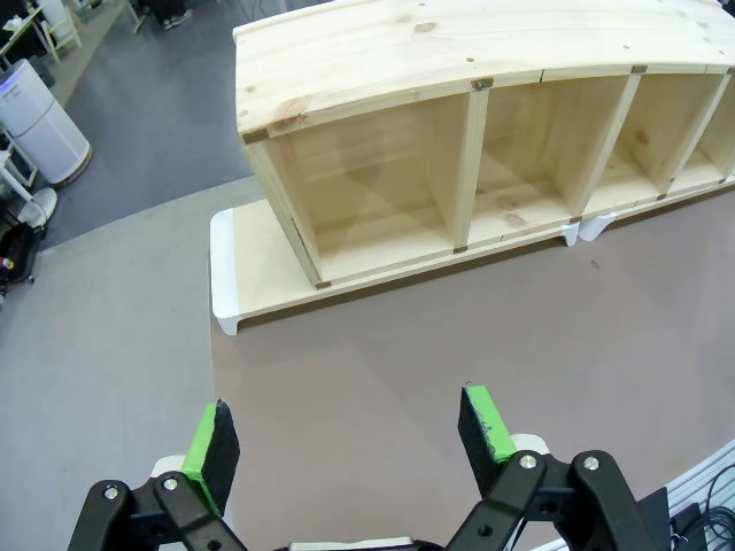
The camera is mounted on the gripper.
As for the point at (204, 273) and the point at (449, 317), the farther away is the point at (204, 273).
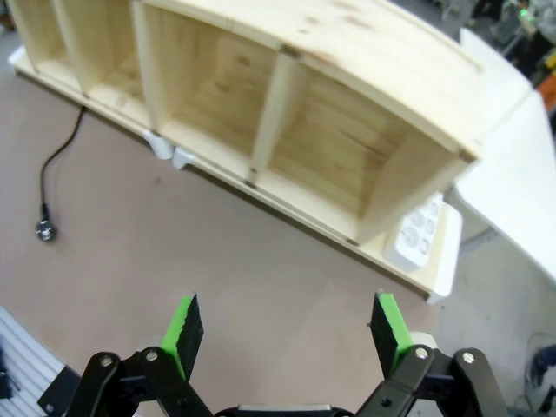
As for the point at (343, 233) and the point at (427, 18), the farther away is the point at (427, 18).
